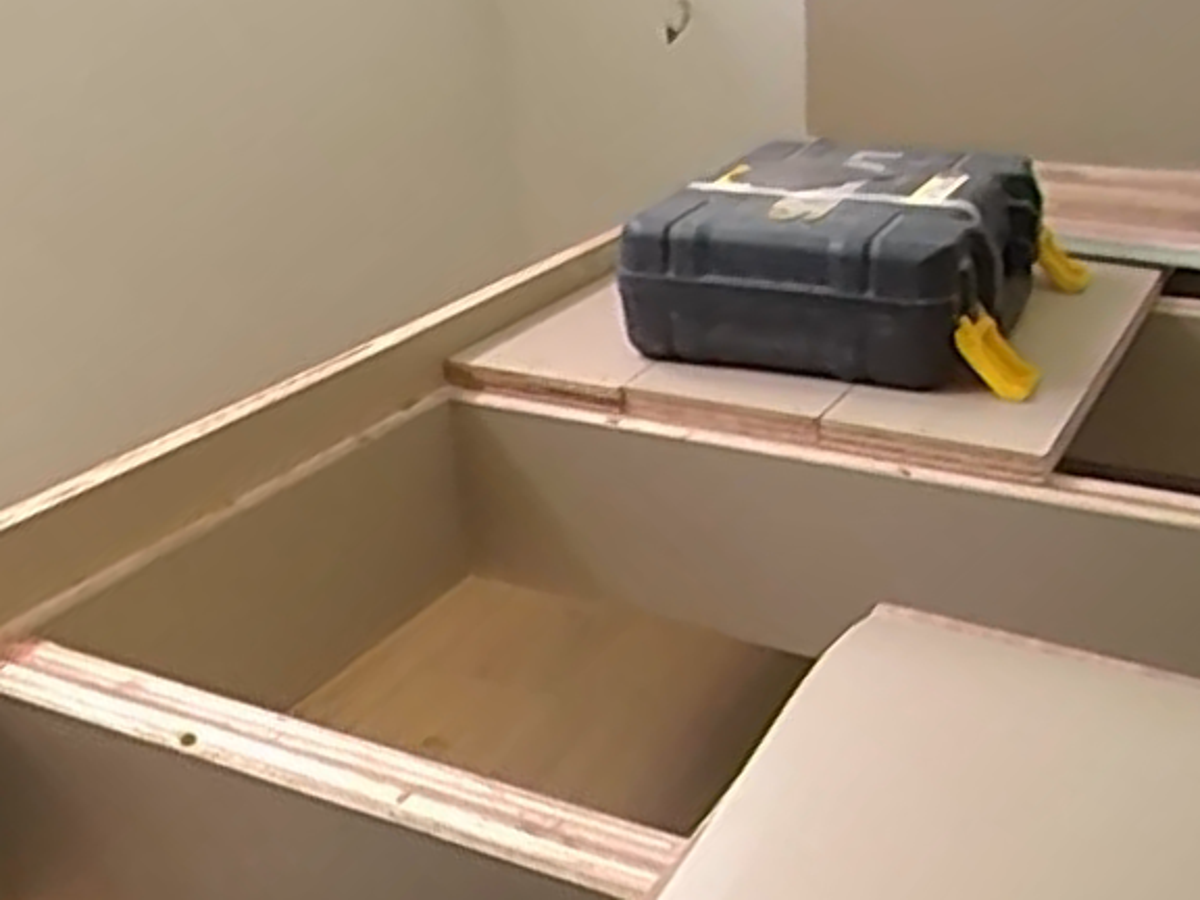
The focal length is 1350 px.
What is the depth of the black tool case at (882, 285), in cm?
103.5
